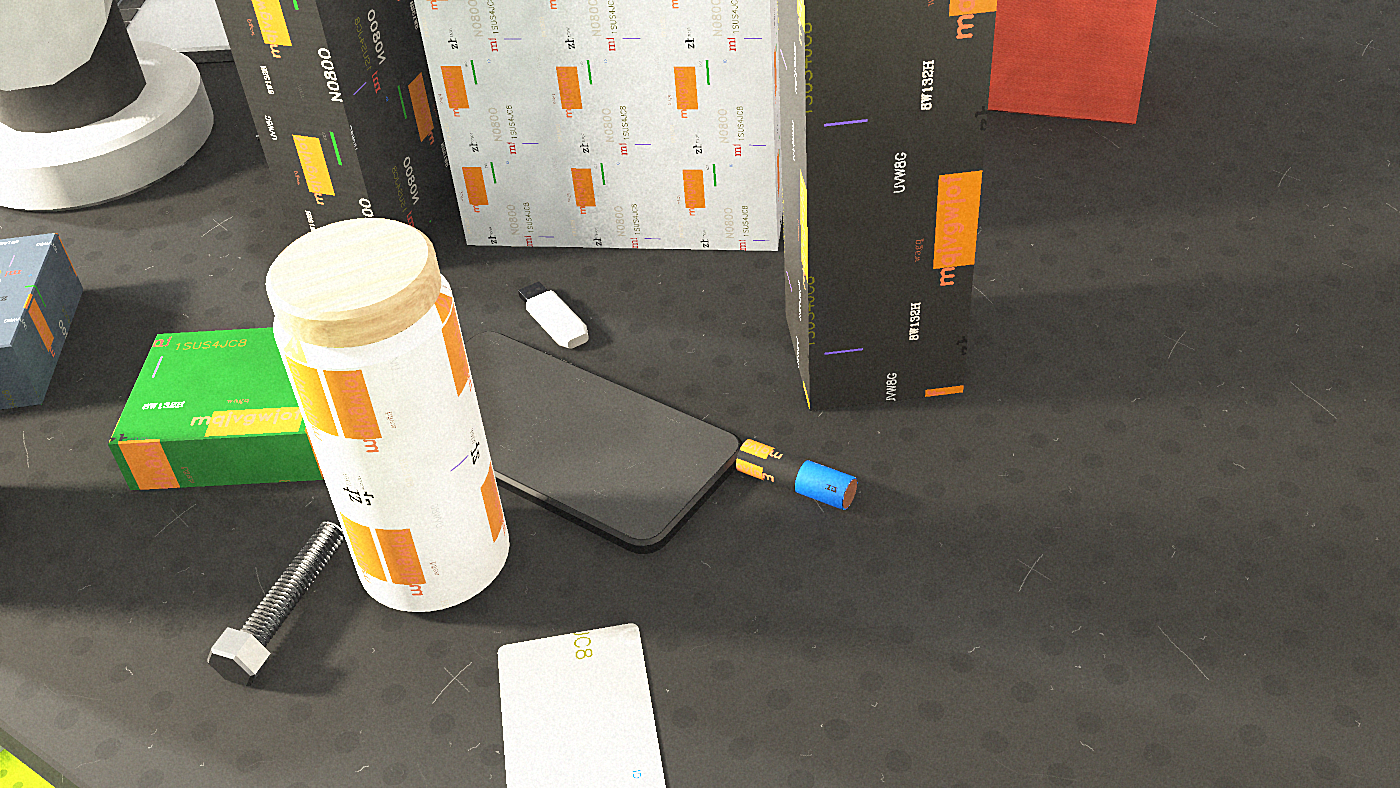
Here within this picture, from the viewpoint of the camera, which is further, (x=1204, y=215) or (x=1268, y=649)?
(x=1204, y=215)

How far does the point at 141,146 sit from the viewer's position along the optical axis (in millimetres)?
763

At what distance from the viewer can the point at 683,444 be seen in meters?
0.58

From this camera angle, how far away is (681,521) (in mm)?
553

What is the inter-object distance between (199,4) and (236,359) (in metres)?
0.43

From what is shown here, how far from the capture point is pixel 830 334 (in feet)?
1.89

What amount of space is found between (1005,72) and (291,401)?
431 mm

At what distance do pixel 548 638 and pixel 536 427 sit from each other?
0.365 ft

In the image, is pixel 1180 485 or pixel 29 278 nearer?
pixel 1180 485

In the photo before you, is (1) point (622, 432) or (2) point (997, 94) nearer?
(1) point (622, 432)

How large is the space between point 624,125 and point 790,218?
11.4 centimetres

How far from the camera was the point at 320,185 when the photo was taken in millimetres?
676

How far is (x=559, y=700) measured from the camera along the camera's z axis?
1.629 feet

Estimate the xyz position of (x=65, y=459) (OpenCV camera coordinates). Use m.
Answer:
(-0.286, 0.029, 0.612)

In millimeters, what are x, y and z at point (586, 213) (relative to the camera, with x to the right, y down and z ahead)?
(-58, -92, 693)

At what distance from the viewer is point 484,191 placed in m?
0.69

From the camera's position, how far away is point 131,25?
0.91m

